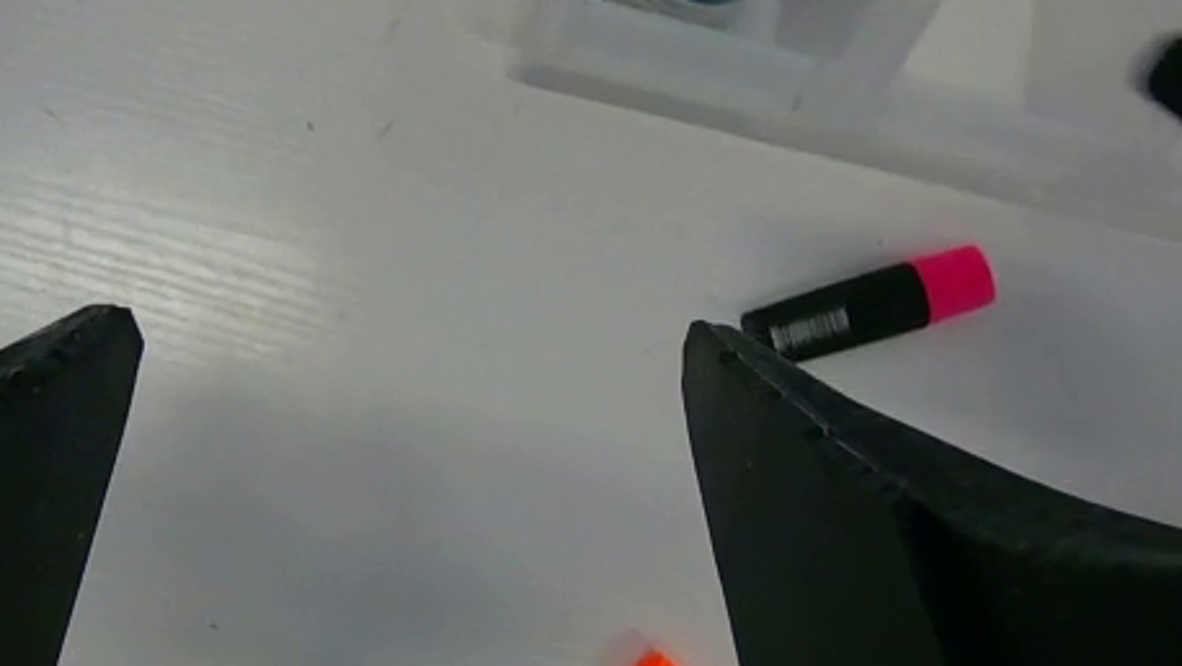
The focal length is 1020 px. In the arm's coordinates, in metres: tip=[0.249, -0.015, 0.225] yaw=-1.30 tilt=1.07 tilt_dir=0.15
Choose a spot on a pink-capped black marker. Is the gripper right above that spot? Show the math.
Pink-capped black marker: pixel (917, 292)
Spot straight below the gripper: (293, 376)
Error right in the image ≈ 0.238 m
Error up in the image ≈ 0.035 m
Image right, in the arm's axes = (cos(yaw), sin(yaw)) = (cos(-1.30), sin(-1.30)) = (0.267, -0.964)
Image up, in the arm's axes = (-sin(yaw), cos(yaw)) = (0.964, 0.267)
Move = error right × image right + error up × image up = 0.238 × (0.267, -0.964) + 0.035 × (0.964, 0.267) = (0.097, -0.220) m
Goal = tip + move = (0.249, -0.015) + (0.097, -0.220) = (0.346, -0.235) m
Length of the move = √(0.097² + (-0.220)²) = 0.240 m
Lined up (within 0.02 m)? 0.240 ≥ 0.02, so no
